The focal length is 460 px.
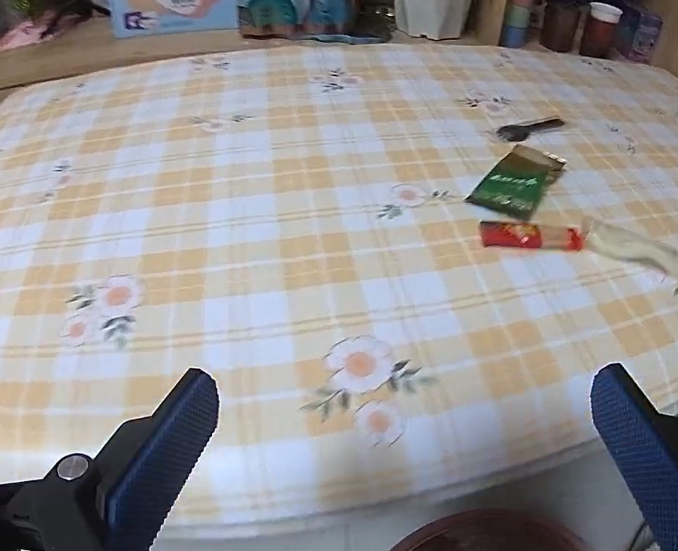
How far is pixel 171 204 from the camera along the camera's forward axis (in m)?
0.364

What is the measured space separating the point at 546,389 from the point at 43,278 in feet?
1.191

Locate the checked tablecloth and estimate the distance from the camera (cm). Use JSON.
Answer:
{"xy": [179, 217], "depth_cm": 35.4}

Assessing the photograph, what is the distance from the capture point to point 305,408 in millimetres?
249

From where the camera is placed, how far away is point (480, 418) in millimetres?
245

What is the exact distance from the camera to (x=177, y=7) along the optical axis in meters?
0.720

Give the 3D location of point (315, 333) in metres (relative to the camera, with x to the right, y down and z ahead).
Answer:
(-0.015, 0.036, 0.284)

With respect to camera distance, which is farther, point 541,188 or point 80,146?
point 80,146

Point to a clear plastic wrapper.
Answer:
[649, 252]

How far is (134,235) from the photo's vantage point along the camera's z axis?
34.0cm

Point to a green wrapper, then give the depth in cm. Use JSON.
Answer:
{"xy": [513, 186], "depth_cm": 36.6}

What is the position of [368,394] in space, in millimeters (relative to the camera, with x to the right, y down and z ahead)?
(16, 67, 255)

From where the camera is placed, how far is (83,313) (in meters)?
0.288

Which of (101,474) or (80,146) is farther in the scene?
(80,146)

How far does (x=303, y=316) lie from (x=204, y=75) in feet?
1.327

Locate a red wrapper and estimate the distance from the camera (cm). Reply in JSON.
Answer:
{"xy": [531, 235], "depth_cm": 33.1}

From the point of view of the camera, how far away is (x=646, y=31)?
709 millimetres

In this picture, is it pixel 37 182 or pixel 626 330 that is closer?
pixel 626 330

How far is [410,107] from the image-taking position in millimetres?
481

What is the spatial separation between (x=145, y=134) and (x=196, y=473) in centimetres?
35.5

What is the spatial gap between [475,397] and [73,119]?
0.524 metres
